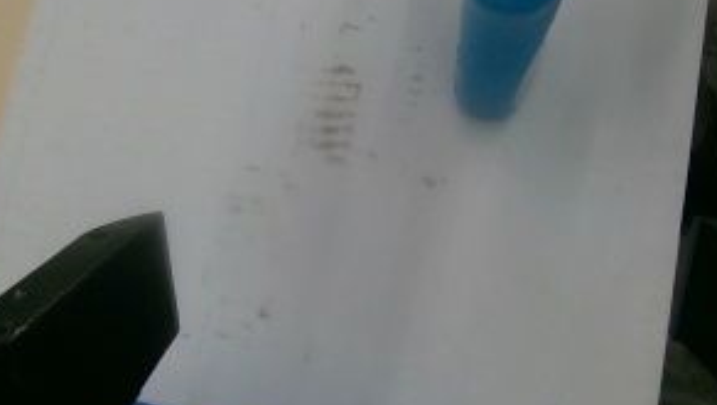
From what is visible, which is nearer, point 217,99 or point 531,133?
point 531,133

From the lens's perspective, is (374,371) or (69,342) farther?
(374,371)

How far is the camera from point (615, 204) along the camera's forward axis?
341 millimetres

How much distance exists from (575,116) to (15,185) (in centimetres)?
41.4

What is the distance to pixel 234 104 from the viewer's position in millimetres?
394

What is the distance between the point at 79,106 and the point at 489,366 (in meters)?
0.356

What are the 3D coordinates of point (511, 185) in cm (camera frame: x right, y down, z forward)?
(10.2, -1.1, 35.3)

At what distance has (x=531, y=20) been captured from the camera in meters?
0.235

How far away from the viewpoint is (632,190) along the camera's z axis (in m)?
0.341

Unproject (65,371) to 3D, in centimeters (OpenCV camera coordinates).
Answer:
(-3.7, 2.2, 6.8)

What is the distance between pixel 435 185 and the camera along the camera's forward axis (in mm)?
361

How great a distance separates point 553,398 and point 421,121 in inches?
7.87

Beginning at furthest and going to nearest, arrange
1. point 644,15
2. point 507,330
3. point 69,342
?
point 644,15, point 507,330, point 69,342

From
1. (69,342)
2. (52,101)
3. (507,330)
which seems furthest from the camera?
(52,101)

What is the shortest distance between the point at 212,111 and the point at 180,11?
8.8 cm

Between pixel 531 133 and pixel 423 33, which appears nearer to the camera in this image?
pixel 531 133

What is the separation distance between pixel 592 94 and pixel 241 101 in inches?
9.67

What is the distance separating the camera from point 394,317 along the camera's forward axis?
1.145 feet

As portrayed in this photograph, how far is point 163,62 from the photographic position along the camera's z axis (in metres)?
0.410

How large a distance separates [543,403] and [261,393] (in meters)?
0.182

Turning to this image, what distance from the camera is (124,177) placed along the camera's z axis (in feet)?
1.306

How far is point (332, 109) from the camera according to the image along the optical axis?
1.253ft

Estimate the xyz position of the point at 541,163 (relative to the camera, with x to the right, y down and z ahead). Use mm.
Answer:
(122, -26, 353)
